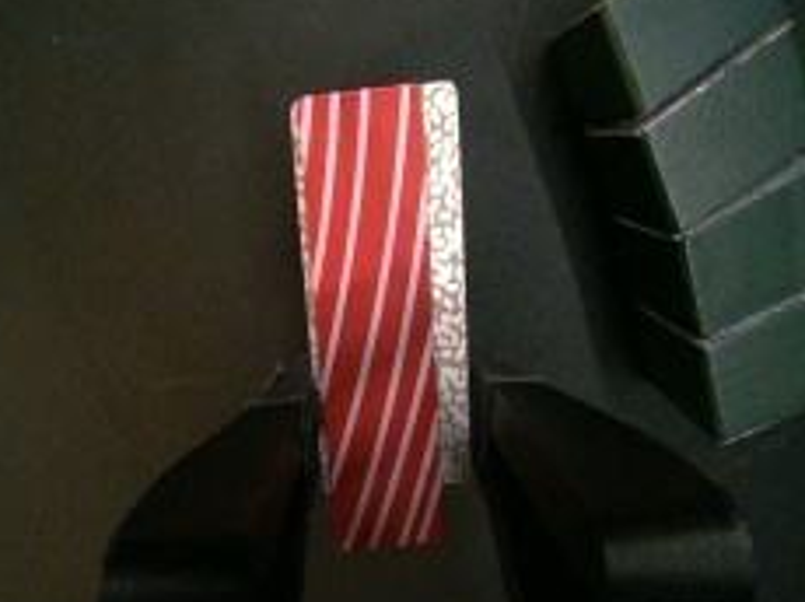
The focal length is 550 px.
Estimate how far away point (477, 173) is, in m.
0.163
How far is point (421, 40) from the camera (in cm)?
15.7
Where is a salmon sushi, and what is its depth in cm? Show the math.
Location: (383, 302)
Endpoints: (309, 321), (462, 312)
Size in the image = √((462 - 309)² + (321 - 312)²) = 153 px
True size ≈ 3.3 cm
Distance = focal length · true size / size in the image = 550 · 3.3 / 153 = 11.9 cm
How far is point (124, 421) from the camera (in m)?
0.171
